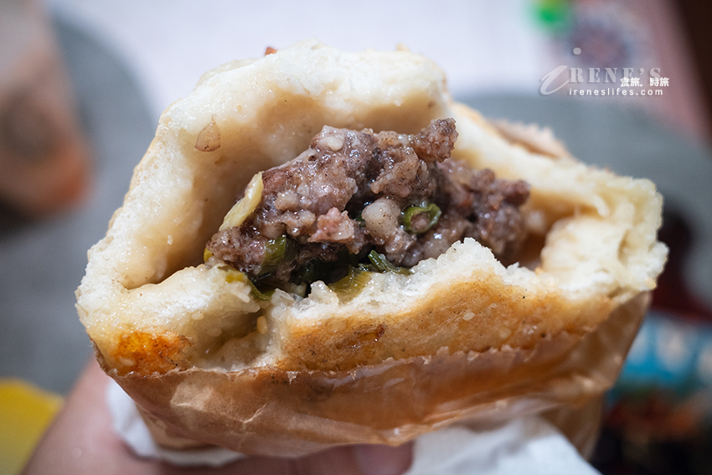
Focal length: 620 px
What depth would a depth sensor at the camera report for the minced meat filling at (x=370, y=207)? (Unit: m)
0.101 metres
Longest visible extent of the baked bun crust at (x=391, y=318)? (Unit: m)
0.092 metres
